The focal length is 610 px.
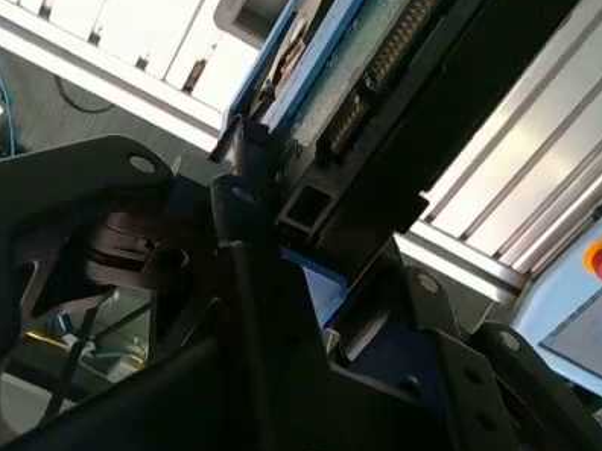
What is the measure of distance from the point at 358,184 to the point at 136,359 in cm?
173.0

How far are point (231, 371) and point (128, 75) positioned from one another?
1.415 feet

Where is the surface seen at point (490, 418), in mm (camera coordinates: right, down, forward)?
(28, 28, 90)

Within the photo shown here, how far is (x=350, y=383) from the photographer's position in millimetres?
92

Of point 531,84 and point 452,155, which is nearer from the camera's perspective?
point 452,155

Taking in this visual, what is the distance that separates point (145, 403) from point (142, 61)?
0.44m

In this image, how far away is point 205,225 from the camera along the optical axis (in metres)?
0.11

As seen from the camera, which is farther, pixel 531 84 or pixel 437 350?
pixel 531 84

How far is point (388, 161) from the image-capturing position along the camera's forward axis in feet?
0.38

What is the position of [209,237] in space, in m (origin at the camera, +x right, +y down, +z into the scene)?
(-0.016, 0.002, 0.106)

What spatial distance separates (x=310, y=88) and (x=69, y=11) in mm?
370

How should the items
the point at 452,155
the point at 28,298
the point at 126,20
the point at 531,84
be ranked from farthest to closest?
1. the point at 531,84
2. the point at 126,20
3. the point at 452,155
4. the point at 28,298

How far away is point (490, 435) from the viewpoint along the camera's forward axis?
87 millimetres

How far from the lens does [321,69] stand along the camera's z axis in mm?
141

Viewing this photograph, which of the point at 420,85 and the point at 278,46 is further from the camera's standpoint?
the point at 278,46

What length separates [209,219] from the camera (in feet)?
0.36

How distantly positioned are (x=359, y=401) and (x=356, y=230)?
42mm

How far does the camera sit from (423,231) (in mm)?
554

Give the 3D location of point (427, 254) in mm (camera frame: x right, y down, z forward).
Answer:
(117, 27, 567)

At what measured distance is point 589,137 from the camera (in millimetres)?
511

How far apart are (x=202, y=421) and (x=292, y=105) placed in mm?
90

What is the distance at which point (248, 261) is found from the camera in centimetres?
9.4

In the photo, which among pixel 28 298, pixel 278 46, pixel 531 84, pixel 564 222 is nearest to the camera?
pixel 28 298
